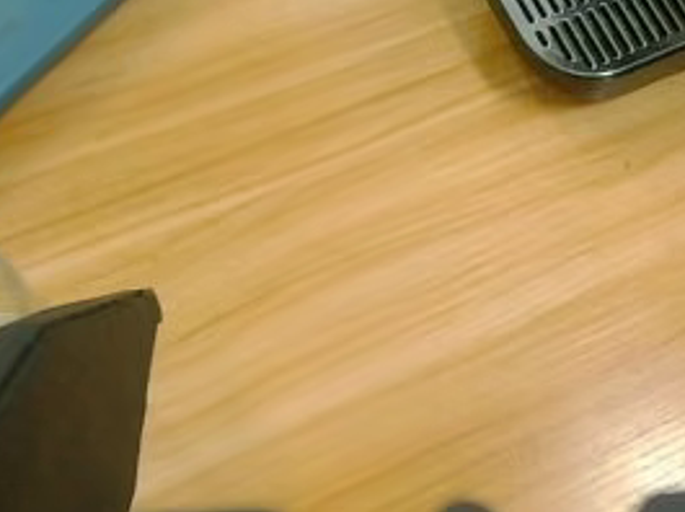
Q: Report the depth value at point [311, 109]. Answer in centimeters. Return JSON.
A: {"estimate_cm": 32.3}
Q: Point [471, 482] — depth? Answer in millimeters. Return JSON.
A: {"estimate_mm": 268}
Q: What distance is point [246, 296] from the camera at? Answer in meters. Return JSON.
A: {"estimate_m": 0.295}
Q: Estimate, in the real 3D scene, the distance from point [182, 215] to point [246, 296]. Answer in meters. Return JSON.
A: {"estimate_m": 0.040}
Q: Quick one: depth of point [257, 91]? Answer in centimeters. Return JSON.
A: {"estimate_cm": 32.6}
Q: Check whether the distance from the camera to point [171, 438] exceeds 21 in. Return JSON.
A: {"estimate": false}
